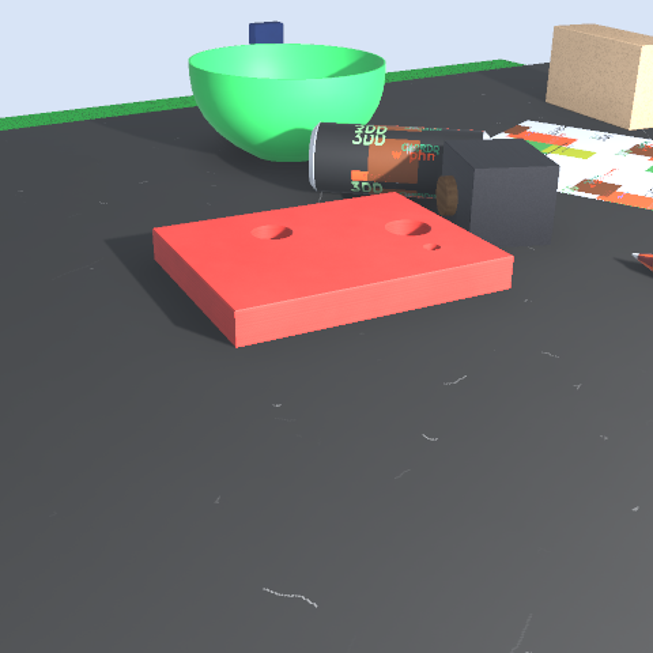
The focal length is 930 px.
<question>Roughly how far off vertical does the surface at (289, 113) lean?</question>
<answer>15 deg</answer>
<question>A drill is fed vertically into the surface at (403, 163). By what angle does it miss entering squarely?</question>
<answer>78 deg</answer>
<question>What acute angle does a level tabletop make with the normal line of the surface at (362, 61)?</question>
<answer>3 deg</answer>
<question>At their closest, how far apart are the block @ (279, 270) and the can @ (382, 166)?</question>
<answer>3.3 centimetres</answer>
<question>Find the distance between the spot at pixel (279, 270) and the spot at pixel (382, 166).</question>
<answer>19.6 centimetres</answer>
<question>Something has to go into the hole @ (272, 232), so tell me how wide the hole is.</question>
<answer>2.6 centimetres</answer>
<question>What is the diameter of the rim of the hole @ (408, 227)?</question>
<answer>3.0 centimetres</answer>
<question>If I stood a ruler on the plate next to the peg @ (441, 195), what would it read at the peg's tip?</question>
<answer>0.8 centimetres</answer>
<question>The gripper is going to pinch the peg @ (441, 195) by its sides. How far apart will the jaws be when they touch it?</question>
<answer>2.8 centimetres</answer>
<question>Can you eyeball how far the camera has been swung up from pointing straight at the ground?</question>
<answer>64 deg</answer>
